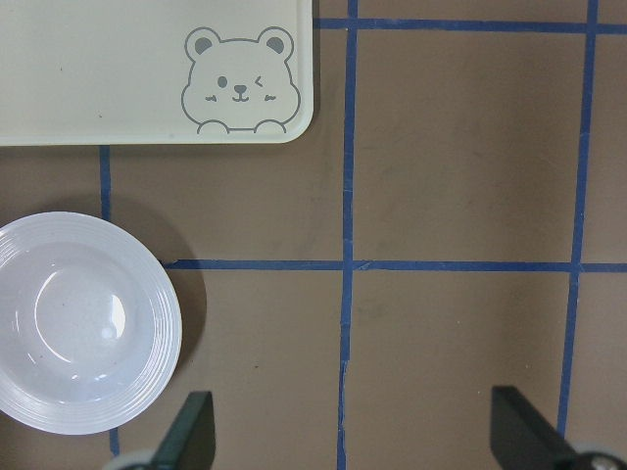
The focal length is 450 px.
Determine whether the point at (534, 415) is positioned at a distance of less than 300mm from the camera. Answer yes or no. yes
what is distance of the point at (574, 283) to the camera Roughly 477mm.
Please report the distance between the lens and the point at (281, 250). Depth: 467mm.
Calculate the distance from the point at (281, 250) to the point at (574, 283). Just about 311mm.
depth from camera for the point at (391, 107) About 452mm from the camera.
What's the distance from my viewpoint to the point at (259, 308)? 474mm or so.
